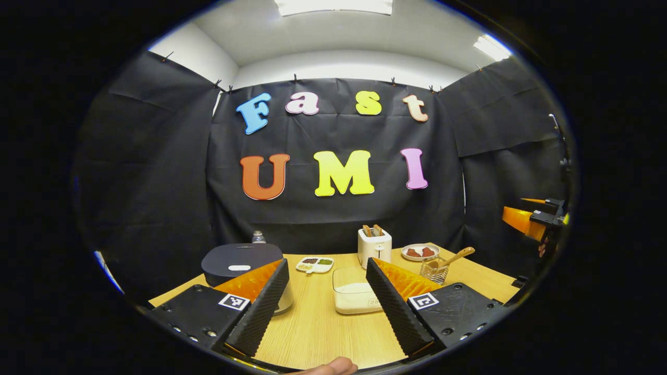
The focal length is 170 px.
From the spot at pixel (298,158) to the rice container located at (354,297) it is 33 in.
The scene depth at the rice container located at (354,297) is 12 in.
Looking through the camera, the spot at pixel (436,126) is about 36 in away.
The estimated depth of the spot at pixel (439,183) from the camera is 34 in.
In the comparison between the spot at pixel (402,161) and the spot at pixel (425,245), the closer to the camera is the spot at pixel (425,245).
As far as I can tell, the spot at pixel (314,299) is 16 in from the camera.
Seen from the camera, the spot at pixel (298,158) lies at a depth of 37 in.
